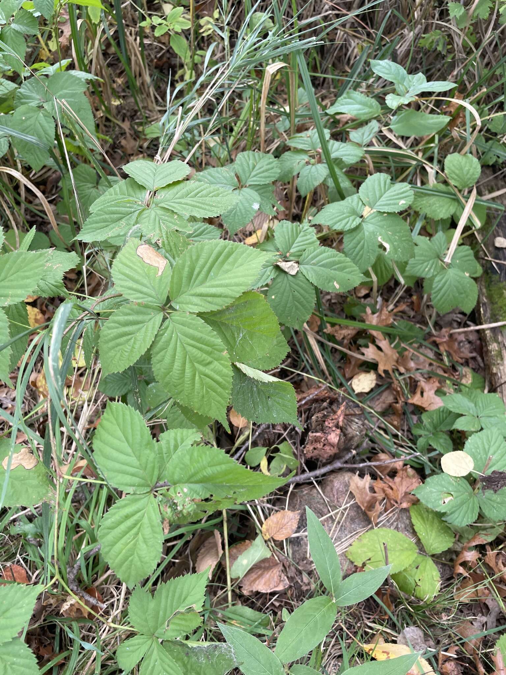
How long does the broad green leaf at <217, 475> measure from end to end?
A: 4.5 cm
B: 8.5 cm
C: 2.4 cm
B
